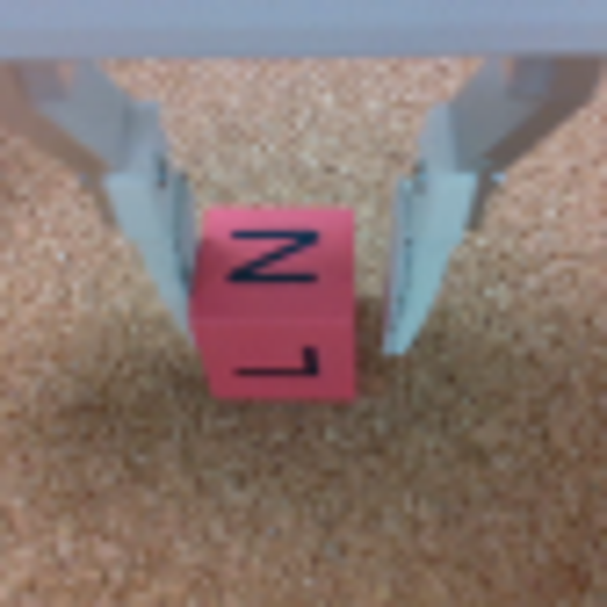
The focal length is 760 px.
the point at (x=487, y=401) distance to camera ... 0.201 m.
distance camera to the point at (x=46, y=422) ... 0.202 m.
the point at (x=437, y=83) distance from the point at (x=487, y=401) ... 0.117 m.
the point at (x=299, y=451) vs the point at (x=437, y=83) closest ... The point at (x=299, y=451).
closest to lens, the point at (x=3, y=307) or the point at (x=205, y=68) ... The point at (x=3, y=307).
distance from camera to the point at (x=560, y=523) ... 0.184 m.
